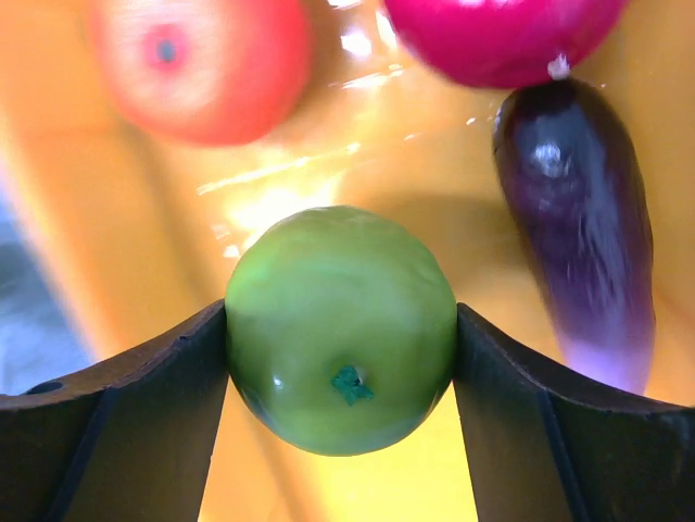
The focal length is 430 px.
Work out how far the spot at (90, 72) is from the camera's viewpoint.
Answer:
19.4 centimeters
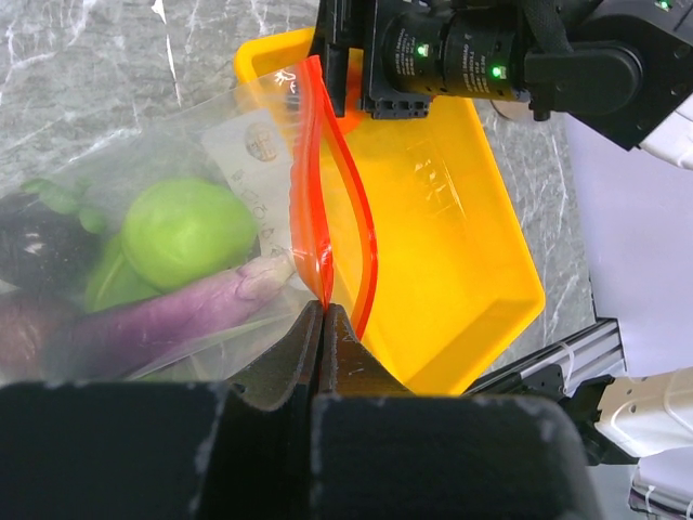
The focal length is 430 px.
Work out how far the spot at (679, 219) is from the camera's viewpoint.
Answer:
61.8 centimeters
